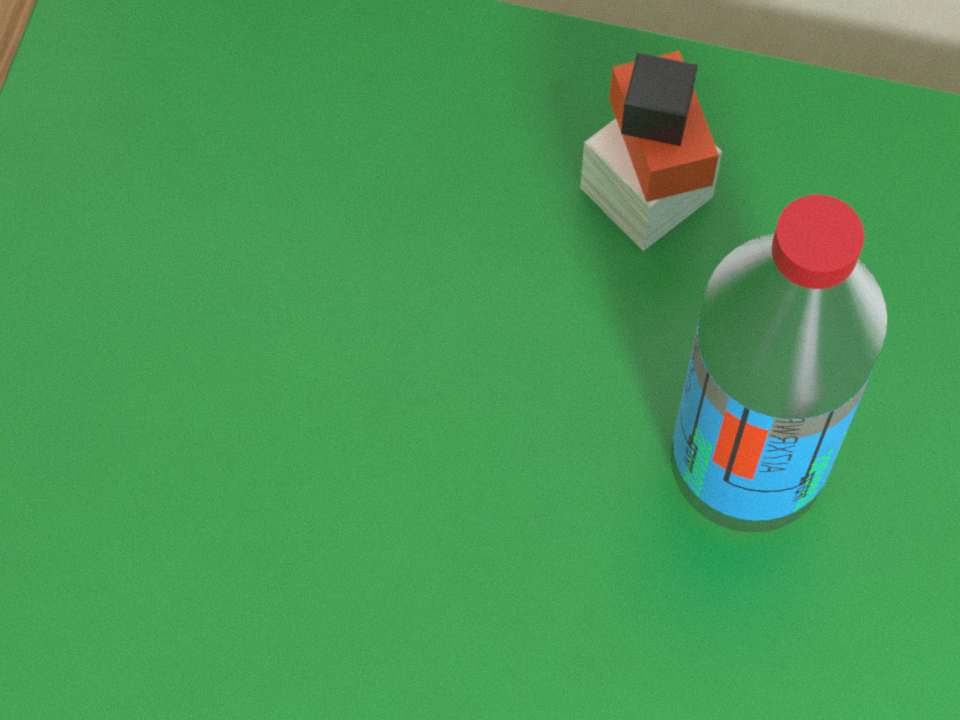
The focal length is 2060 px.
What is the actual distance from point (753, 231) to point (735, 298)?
0.201 metres

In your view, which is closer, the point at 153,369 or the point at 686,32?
the point at 153,369

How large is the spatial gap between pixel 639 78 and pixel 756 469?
173mm

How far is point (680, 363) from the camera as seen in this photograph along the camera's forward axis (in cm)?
90.9

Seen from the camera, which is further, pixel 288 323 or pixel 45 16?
pixel 45 16

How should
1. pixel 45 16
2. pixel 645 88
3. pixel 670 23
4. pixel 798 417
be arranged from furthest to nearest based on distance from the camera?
pixel 670 23 → pixel 45 16 → pixel 645 88 → pixel 798 417

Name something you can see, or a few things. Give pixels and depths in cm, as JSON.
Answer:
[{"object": "block", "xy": [658, 99], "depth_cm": 85.4}]

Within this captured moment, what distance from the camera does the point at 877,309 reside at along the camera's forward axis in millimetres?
749

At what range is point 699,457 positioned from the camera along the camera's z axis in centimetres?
83.5

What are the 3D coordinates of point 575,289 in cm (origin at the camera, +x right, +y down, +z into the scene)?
(4.3, -3.2, 92.4)

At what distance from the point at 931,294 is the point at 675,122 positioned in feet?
0.506

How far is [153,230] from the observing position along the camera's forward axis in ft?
3.074

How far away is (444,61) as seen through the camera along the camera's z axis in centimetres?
97.5

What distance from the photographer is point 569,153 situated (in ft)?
3.129

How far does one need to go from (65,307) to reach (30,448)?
6.9 cm

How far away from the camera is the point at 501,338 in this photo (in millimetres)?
914

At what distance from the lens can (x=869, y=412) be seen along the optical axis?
899 mm

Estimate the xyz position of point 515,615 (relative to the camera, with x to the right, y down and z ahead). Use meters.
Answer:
(0.015, 0.107, 0.861)
